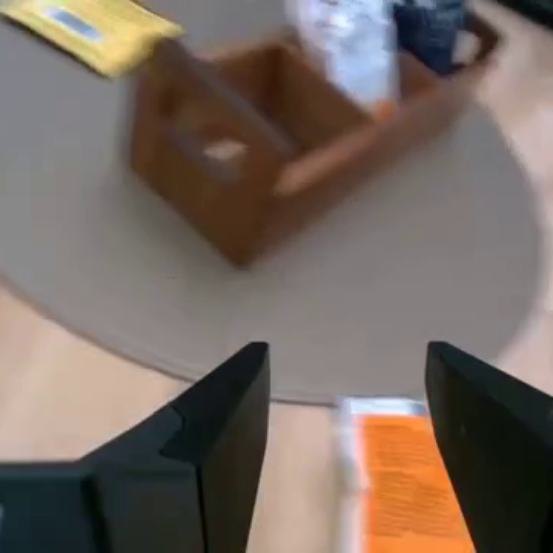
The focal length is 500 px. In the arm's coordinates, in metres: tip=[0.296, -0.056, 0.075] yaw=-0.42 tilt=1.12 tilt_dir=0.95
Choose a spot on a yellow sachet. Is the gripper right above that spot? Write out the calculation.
Yellow sachet: pixel (108, 31)
Spot straight below the gripper: (243, 488)
Offset right in the image ≈ -0.103 m
Offset up in the image ≈ 0.218 m
Image right, in the arm's axes = (cos(yaw), sin(yaw)) = (cos(-0.42), sin(-0.42)) = (0.913, -0.408)
Image up, in the arm's axes = (-sin(yaw), cos(yaw)) = (0.408, 0.913)
Move = offset right × image right + offset up × image up = -0.103 × (0.913, -0.408) + 0.218 × (0.408, 0.913) = (-0.005, 0.241) m
Target = tip + move = (0.296, -0.056) + (-0.005, 0.241) = (0.291, 0.185) m
Distance to move = √((-0.005)² + 0.241²) = 0.241 m
Lined up (within 0.02 m)? 0.241 ≥ 0.02, so no
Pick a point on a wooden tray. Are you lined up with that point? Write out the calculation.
Wooden tray: pixel (255, 143)
Spot straight below the gripper: (243, 488)
Offset right in the image ≈ -0.025 m (measured parallel to the ground, though from here the point appears right of the landing spot)
Offset up in the image ≈ 0.092 m
Image right, in the arm's axes = (cos(yaw), sin(yaw)) = (cos(-0.42), sin(-0.42)) = (0.913, -0.408)
Image up, in the arm's axes = (-sin(yaw), cos(yaw)) = (0.408, 0.913)
Move = offset right × image right + offset up × image up = -0.025 × (0.913, -0.408) + 0.092 × (0.408, 0.913) = (0.015, 0.094) m
Target = tip + move = (0.296, -0.056) + (0.015, 0.094) = (0.311, 0.038) m
Distance to move = √(0.015² + 0.094²) = 0.095 m
Lined up (within 0.02 m)? 0.095 ≥ 0.02, so no
